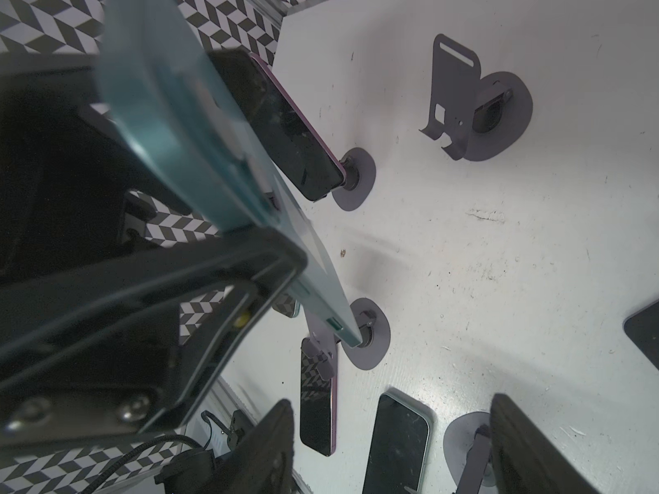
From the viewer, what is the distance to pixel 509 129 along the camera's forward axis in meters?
0.26

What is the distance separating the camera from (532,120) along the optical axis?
24.7 centimetres

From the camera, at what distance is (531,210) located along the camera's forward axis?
0.24 m

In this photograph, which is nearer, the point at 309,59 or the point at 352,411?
the point at 352,411

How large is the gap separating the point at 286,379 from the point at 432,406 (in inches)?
9.70

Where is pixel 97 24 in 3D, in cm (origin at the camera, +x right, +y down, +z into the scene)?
(-34.9, -31.8, 49.7)

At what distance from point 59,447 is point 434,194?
1.040 ft

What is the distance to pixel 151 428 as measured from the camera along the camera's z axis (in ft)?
0.27

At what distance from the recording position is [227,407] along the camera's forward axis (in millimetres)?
566

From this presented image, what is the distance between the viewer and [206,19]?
1.907 feet

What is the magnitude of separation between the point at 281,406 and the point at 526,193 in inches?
10.77

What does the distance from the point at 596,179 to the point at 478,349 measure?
17.6cm

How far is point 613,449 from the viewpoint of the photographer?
178 mm

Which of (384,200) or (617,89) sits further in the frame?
(384,200)

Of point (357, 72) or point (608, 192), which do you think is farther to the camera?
point (357, 72)

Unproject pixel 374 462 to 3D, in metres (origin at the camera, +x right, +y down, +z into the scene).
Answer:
(0.055, 0.242, 0.319)

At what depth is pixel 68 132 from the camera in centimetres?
11.2

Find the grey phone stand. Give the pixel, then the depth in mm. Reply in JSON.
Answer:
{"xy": [369, 338], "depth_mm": 343}
